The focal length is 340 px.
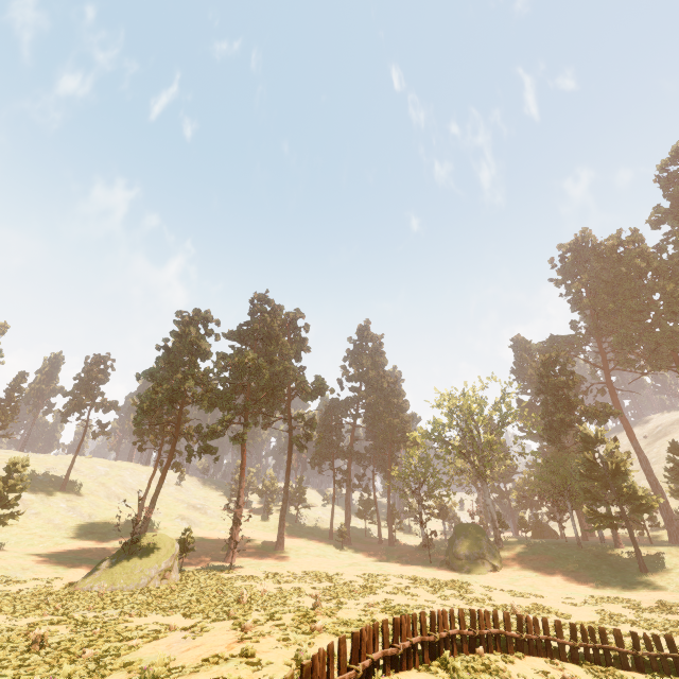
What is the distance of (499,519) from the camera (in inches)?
1928

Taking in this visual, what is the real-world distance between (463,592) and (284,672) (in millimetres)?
25809

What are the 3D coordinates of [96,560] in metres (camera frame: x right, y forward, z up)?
(-24.92, 34.75, -22.64)

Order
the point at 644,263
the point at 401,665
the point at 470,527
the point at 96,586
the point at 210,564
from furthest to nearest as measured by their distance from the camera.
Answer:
the point at 644,263
the point at 470,527
the point at 210,564
the point at 96,586
the point at 401,665

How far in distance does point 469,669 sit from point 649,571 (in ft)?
117

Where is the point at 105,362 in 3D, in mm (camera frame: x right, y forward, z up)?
(-45177, 65562, -4405)

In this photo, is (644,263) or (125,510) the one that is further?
(125,510)

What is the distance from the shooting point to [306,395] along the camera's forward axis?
169ft

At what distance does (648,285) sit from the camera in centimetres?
5184

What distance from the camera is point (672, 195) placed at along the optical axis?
60062 millimetres

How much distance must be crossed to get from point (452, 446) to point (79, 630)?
45610mm

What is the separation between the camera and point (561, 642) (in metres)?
13.6

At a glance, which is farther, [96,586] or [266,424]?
[266,424]

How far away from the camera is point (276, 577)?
29422mm

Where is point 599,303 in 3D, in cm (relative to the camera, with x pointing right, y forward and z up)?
(4613, 6012, 629)

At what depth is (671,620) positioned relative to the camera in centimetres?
2111

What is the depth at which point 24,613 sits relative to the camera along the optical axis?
17.0 meters

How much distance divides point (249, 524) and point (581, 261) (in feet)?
266

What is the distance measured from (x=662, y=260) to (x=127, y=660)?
75322 mm

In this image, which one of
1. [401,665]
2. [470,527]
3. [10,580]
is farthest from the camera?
[470,527]

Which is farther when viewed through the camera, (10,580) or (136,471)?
(136,471)

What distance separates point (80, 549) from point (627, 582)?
5675cm

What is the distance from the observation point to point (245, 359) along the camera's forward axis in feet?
141
